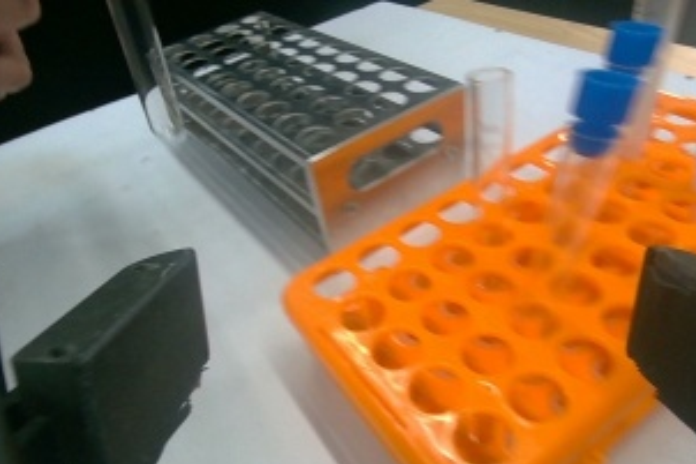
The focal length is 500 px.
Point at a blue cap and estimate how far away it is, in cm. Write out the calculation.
Position in the image: (634, 40)
Edges: (608, 41), (656, 51)
Size in pixels = √((656 − 608)² + (51 − 41)²) = 49 px
Physical size ≈ 1.5 cm
Distance = focal length × physical size / size in pixels = 500 × 1.5 / 49 = 15.3 cm
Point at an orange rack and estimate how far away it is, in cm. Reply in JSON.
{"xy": [468, 345], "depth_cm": 17.7}
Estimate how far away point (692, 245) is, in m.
0.195
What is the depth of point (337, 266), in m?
0.214
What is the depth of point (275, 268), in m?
0.295
